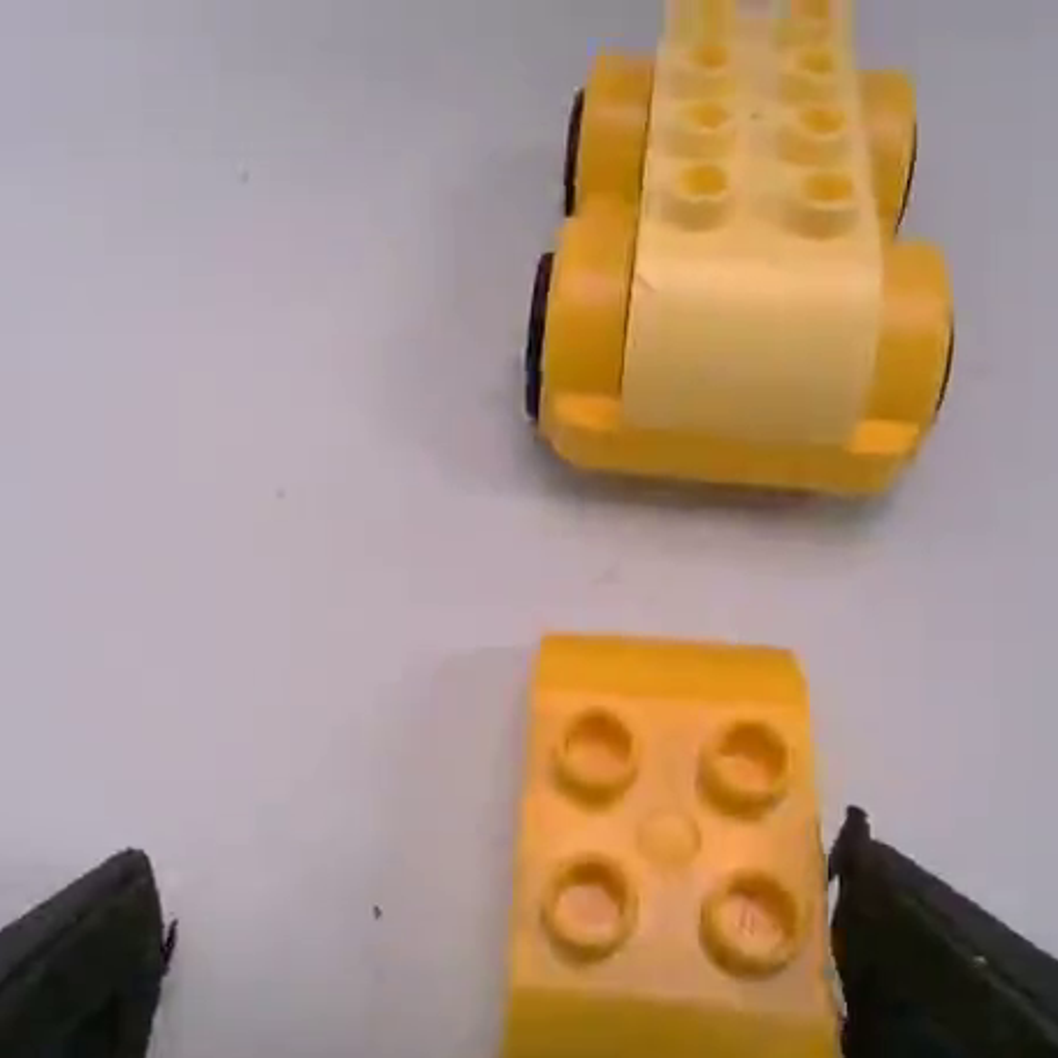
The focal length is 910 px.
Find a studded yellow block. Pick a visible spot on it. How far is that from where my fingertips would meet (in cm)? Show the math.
Where the fingertips would meet: pixel (500, 894), depth ≈ 9.5 cm
Studded yellow block: pixel (669, 991), depth ≈ 8.4 cm
Forward = object depth - fingertip depth = 8.4 - 9.5 = -1.1 cm
Right of the fingertips ≈ 1.6 cm
Down from the fingertips ≈ 0.5 cm
Straight-line distance = sqrt(forward^2 + right^2 + down^2) = sqrt((-1.1)^2 + 1.6^2 + 0.5^2) = 2.0 cm
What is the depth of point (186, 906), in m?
0.112
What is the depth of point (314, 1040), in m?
0.103
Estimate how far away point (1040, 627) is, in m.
0.128
